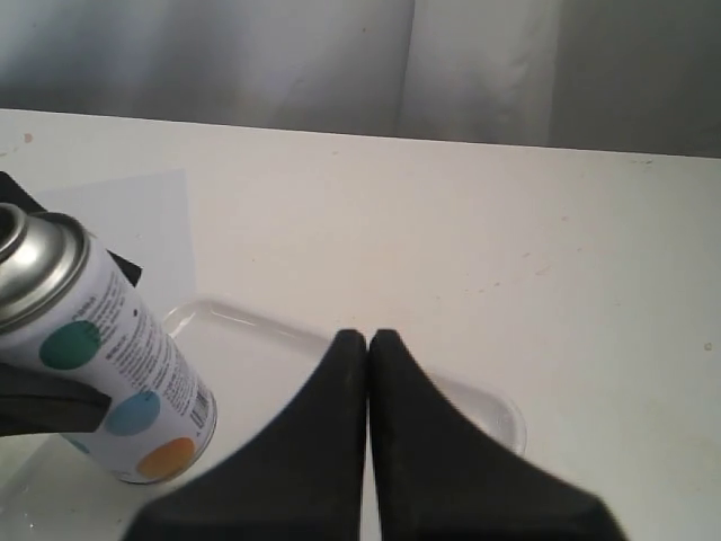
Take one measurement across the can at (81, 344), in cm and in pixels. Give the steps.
Actual span ~ 4.3 cm
Endpoints: (45, 372), (141, 300)
Span in pixels = sqrt((141 - 45)**2 + (372 - 300)**2) = 120 px
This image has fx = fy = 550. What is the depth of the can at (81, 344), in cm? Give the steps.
Depth = focal length * actual span / span in pixels = 550 * 4.3 / 120 = 19.7 cm
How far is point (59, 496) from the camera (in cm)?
31.4
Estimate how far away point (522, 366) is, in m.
0.38
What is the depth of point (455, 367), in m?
0.38
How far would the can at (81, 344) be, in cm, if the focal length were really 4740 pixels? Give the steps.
Depth = focal length * actual span / span in pixels = 4740 * 4.3 / 120 = 169.8 cm
